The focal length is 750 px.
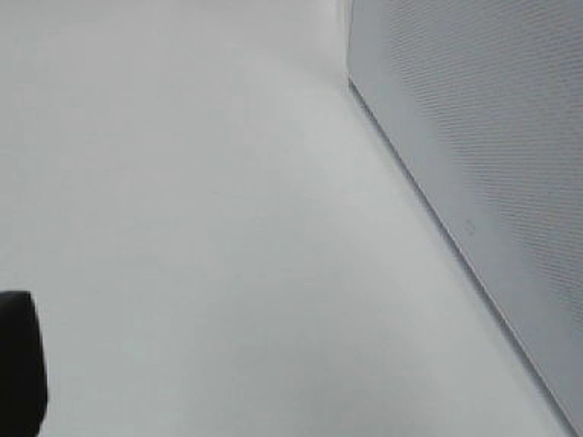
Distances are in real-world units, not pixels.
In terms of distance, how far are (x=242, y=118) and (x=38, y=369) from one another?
41.0 centimetres

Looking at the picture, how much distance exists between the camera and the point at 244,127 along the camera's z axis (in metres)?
0.520

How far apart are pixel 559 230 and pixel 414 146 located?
0.481 ft

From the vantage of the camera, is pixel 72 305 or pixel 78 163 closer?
pixel 72 305

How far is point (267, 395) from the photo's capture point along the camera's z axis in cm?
40.5

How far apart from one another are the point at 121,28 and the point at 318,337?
0.302 metres

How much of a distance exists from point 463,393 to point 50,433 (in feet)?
0.687

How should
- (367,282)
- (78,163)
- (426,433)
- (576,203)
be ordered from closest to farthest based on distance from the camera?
(576,203), (426,433), (367,282), (78,163)

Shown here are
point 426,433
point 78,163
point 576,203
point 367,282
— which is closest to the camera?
point 576,203

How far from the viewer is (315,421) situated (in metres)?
0.397

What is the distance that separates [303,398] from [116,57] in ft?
0.978

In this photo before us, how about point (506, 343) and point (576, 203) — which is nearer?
point (576, 203)

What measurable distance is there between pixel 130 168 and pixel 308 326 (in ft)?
0.533

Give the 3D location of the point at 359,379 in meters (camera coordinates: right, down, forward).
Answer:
(0.037, 0.086, 0.410)

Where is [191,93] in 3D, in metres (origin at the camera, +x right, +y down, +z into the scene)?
(-0.072, -0.089, 0.539)

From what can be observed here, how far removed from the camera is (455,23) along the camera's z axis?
0.366 meters

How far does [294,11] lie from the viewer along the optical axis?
0.598 meters

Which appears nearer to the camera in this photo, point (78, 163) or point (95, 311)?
point (95, 311)

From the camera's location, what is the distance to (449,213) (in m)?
0.454

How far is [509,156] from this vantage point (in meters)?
0.359

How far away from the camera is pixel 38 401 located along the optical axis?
12.5cm

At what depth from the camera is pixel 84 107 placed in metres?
0.530

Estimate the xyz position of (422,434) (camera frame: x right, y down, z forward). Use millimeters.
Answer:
(67, 109, 392)
